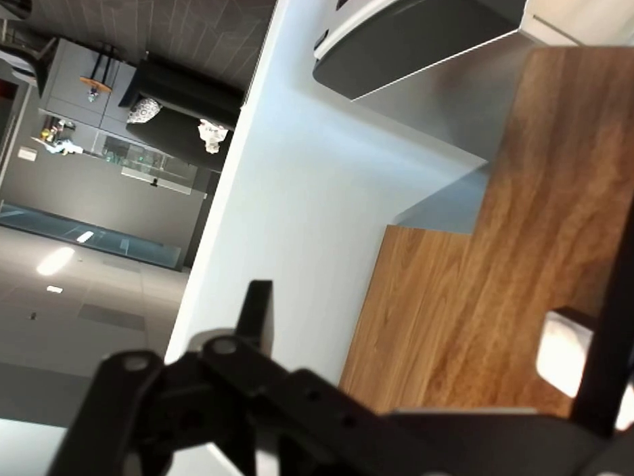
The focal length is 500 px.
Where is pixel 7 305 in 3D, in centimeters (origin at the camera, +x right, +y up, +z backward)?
(-245.0, -53.6, -389.2)

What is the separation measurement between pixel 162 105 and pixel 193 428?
5953 millimetres

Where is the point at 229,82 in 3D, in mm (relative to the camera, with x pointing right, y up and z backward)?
(-970, 1719, -5505)

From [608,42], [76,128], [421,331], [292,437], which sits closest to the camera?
[292,437]

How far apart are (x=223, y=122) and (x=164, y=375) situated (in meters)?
5.684

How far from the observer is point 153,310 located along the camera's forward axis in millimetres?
4938

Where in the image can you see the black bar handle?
(626, 300)

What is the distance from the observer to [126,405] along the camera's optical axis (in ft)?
0.306

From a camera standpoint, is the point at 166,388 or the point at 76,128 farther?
the point at 76,128

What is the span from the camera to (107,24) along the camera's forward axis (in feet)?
16.120

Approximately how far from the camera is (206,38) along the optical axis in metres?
4.517

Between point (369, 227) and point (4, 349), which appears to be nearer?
point (369, 227)

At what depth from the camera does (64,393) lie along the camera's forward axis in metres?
2.085

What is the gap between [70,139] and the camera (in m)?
6.442

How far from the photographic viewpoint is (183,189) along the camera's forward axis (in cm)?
675.8

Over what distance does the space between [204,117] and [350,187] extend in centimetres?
493.5

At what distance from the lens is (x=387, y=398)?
0.789 meters

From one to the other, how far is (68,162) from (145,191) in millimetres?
1058
